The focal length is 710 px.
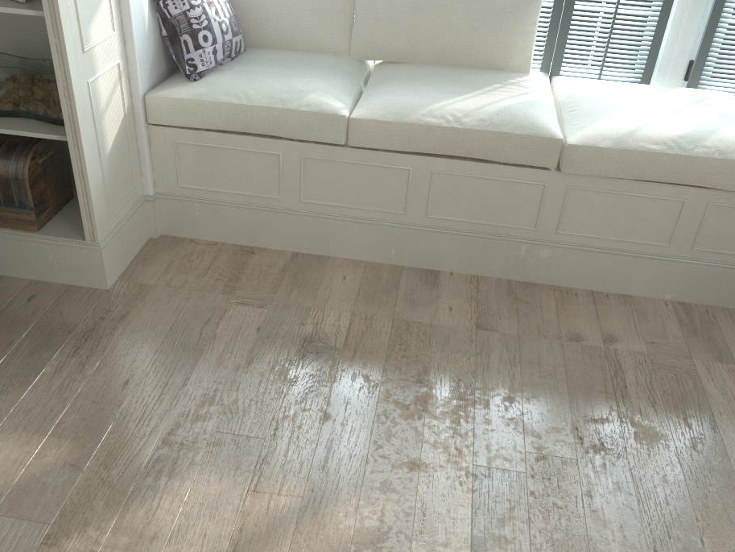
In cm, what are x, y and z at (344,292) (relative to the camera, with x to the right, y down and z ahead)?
(-9, 6, 275)

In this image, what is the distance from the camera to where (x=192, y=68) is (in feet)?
9.00

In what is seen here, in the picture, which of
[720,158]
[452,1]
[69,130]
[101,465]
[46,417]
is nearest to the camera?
[101,465]

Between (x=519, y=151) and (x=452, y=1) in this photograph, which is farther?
(x=452, y=1)

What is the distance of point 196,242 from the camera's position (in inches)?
117

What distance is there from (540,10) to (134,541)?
2.50 meters

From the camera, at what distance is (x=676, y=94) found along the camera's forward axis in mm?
2912

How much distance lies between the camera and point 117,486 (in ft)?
6.29

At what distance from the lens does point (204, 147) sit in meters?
2.77

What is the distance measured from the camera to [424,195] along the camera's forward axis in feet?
9.02

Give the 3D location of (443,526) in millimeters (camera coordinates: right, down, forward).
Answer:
(201, 660, 1882)

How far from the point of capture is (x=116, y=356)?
2.35 metres

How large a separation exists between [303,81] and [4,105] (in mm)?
1073

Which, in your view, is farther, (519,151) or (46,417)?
(519,151)

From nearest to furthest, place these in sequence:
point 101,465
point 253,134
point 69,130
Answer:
point 101,465
point 69,130
point 253,134

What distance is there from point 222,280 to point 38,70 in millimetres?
990

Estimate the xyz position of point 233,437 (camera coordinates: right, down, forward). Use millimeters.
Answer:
(-393, 475, 2089)

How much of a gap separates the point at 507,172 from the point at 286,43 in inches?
45.8

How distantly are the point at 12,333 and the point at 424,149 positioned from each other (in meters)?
1.58

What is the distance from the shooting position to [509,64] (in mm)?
3024

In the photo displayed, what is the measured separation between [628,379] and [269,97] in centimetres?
163

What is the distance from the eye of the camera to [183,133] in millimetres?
2749

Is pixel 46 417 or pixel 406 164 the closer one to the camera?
pixel 46 417
